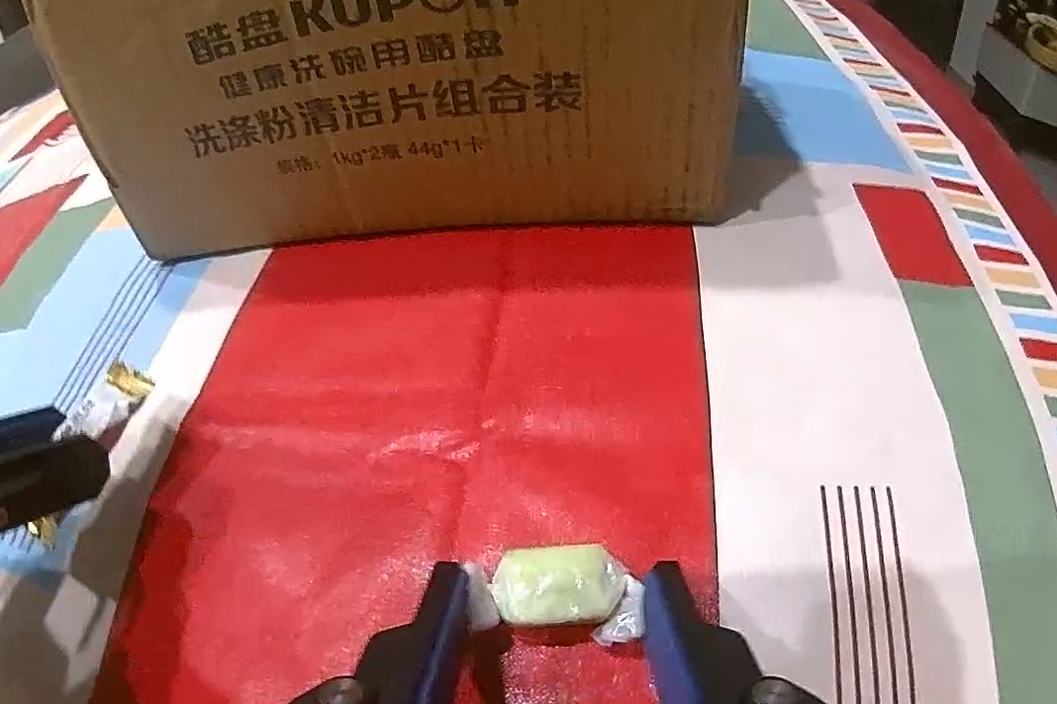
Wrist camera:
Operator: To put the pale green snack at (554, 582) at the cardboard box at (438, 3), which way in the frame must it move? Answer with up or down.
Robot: up
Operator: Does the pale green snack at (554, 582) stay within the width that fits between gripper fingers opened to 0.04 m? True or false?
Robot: true
